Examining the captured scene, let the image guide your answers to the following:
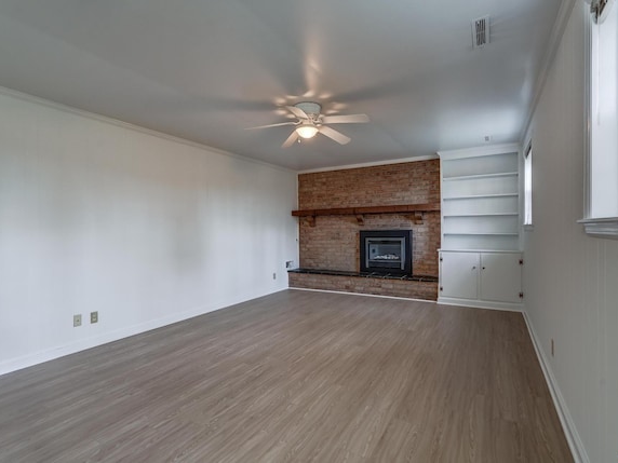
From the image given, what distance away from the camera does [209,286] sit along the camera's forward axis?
16.0 feet

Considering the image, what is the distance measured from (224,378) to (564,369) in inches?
97.1

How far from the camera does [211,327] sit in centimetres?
406

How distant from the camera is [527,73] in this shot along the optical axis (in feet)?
8.72

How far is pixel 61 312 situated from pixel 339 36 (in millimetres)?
3630

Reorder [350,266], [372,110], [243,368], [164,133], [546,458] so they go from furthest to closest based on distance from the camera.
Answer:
[350,266]
[164,133]
[372,110]
[243,368]
[546,458]

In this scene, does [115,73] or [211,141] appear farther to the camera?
[211,141]

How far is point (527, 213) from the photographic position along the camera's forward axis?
14.3 feet

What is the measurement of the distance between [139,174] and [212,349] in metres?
2.34

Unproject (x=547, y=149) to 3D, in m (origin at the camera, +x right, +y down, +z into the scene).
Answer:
(1.93, -0.67, 2.60)

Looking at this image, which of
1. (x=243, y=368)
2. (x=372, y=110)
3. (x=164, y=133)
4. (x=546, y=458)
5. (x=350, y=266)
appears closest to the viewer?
(x=546, y=458)

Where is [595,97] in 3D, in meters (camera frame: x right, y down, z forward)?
(1.29, -0.61, 1.45)

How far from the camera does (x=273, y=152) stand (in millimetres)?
5273

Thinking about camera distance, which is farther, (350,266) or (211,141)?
(350,266)

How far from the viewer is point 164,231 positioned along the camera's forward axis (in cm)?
424

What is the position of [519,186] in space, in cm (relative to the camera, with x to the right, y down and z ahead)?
(323, -70, 491)

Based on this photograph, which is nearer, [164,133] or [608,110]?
[608,110]

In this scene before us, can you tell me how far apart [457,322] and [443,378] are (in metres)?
1.77

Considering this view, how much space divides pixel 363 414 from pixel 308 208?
17.0 ft

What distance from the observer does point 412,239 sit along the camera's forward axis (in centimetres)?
584

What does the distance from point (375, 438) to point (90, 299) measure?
3.23 m

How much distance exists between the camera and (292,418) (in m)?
2.10

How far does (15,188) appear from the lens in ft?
9.52
